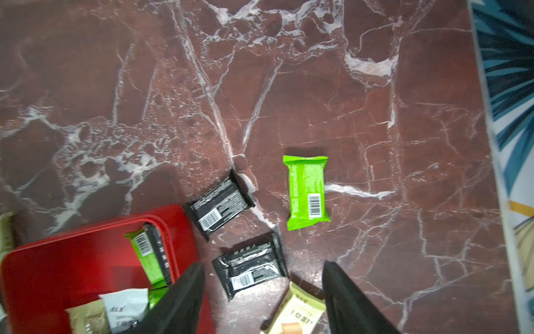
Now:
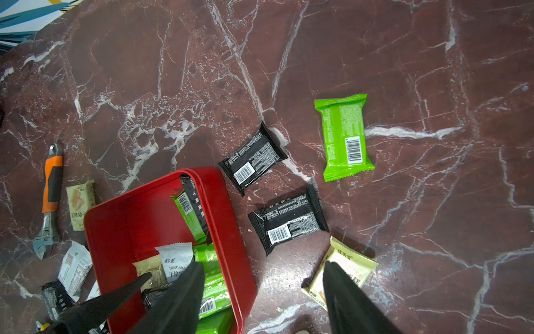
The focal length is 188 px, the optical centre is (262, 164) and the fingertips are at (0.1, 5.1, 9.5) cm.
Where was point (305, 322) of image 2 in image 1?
out of view
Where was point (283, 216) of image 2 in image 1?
[247, 263]
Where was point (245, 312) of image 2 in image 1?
out of view
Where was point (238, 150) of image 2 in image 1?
[205, 194]
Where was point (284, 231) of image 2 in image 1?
[248, 278]
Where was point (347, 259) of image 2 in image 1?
[303, 303]
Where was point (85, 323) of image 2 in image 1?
out of view
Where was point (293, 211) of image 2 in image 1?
[257, 258]
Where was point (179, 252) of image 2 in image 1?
[130, 299]
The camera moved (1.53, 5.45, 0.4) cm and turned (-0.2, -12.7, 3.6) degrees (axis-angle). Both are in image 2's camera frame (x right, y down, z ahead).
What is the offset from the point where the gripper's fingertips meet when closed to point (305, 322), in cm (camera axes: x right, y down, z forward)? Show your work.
In image 1: out of view, so can't triangulate
Depth ~ 23.5 cm
Right of the camera ~ 5.5 cm
Down from the camera ~ 18.5 cm
From the fingertips = (right, down, depth) - fingertips = (5.5, 18.5, 23.5) - (0.1, 5.1, 9.5) = (5.4, 13.4, 14.0) cm
Between the fingers? no
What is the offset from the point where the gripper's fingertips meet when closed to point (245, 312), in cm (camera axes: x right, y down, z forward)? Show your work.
In image 1: out of view, so can't triangulate
Depth ~ 20.9 cm
Right of the camera ~ -1.8 cm
Down from the camera ~ 15.4 cm
From the fingertips = (right, down, depth) - fingertips = (-1.8, 15.4, 20.9) - (0.1, 5.1, 9.5) = (-1.9, 10.3, 11.4) cm
Between the fingers? no
